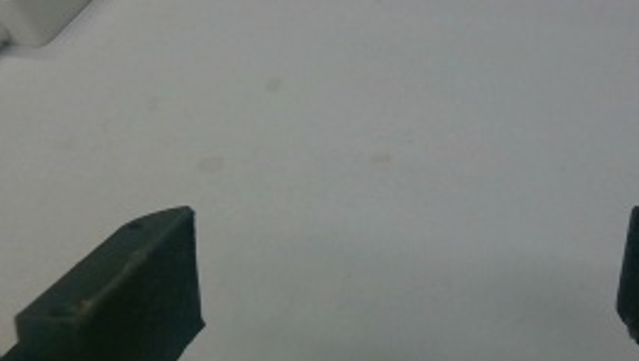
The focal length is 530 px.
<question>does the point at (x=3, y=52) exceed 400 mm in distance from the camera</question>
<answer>nope</answer>
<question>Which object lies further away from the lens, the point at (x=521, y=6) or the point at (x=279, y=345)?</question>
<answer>the point at (x=521, y=6)</answer>
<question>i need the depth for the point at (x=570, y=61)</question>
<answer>around 189 mm</answer>
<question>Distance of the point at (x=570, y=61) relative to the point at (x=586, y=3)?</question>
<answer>around 40 mm</answer>
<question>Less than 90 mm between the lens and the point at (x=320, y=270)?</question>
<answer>nope</answer>
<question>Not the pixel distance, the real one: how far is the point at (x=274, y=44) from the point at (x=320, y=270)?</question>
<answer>around 115 mm</answer>
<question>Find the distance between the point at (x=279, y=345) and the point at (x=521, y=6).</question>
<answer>around 169 mm</answer>
